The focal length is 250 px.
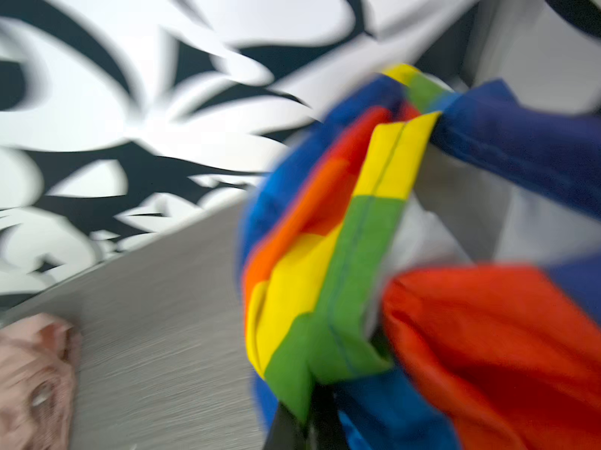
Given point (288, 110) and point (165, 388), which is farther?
point (165, 388)

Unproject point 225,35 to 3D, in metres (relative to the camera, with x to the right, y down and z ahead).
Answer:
(-0.076, -0.182, 0.262)

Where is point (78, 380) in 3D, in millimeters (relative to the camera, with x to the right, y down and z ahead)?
(-451, 298, 534)

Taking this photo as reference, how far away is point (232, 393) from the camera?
0.394m

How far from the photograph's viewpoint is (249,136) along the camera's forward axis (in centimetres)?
38.3

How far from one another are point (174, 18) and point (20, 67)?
0.150 metres

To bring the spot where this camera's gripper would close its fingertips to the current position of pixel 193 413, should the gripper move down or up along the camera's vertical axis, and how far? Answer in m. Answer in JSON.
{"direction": "down", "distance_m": 0.232}

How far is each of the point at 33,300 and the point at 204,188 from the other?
0.591 m

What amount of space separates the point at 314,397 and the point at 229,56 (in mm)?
314

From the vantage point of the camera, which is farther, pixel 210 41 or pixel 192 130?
pixel 192 130

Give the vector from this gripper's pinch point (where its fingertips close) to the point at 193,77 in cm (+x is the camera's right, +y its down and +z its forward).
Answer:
(-12.4, -20.8, 19.9)

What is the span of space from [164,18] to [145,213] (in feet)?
1.088

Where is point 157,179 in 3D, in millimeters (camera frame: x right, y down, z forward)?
(-227, -69, 415)

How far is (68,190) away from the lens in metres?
0.394

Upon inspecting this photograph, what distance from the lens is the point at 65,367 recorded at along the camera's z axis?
1.730 ft

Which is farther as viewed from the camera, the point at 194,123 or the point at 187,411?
the point at 187,411

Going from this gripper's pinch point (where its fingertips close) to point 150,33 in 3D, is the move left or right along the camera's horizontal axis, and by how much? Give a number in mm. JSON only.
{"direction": "left", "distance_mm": 145}

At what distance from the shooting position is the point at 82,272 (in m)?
0.613

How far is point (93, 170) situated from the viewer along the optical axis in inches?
14.68

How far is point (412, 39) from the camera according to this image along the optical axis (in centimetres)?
30.8

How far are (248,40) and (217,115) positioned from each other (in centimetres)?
10.1

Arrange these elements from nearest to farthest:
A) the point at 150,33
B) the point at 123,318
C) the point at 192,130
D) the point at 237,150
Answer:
the point at 150,33 < the point at 192,130 < the point at 237,150 < the point at 123,318

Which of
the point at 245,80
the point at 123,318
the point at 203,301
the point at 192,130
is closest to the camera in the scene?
the point at 245,80

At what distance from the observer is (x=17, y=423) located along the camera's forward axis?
18.64 inches

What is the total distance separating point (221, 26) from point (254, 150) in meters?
0.172

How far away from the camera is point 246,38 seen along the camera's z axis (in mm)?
269

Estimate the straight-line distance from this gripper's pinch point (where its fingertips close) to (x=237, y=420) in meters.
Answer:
0.374
